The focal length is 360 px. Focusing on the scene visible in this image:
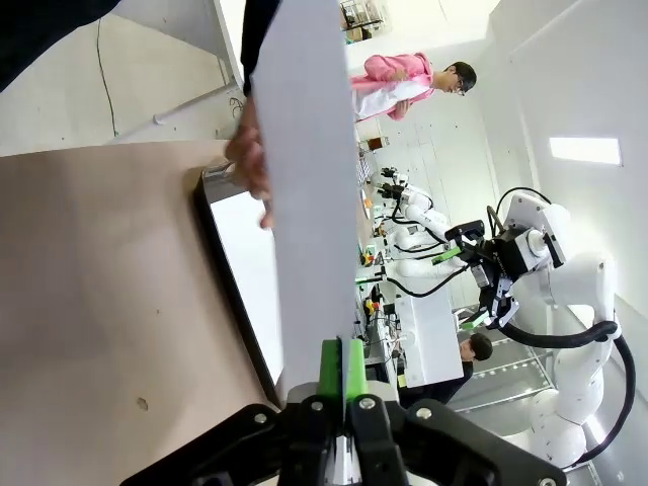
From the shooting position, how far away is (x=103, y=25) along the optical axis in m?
1.287

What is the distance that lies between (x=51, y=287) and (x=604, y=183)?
298.3 cm

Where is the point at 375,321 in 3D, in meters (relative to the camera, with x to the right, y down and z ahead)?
(0.328, 0.443, 2.611)

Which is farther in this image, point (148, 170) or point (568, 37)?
point (568, 37)

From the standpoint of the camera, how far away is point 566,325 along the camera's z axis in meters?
3.827

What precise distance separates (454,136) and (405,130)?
69.2 centimetres

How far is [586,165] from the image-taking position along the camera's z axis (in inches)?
90.05

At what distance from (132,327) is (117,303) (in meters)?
0.028

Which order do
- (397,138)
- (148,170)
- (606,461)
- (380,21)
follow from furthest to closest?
(397,138), (380,21), (606,461), (148,170)

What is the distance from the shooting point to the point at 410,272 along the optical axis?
7.794 feet

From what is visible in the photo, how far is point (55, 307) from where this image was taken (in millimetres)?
224

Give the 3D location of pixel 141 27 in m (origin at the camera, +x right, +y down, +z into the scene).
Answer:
(-1.088, -1.341, 1.602)

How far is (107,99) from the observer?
4.397 ft

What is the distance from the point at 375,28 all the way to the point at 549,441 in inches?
169.89

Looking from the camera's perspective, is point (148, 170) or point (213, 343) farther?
point (213, 343)

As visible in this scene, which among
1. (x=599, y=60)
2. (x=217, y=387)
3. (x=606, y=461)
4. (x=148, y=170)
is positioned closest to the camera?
(x=148, y=170)

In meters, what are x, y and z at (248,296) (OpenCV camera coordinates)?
(-0.124, 0.054, 0.544)

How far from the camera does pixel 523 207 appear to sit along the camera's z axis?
47.2 centimetres

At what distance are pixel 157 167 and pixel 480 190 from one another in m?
4.922

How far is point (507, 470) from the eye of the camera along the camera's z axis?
0.235 feet

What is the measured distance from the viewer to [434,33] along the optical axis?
130.13 inches

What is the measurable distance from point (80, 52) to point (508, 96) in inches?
147.50
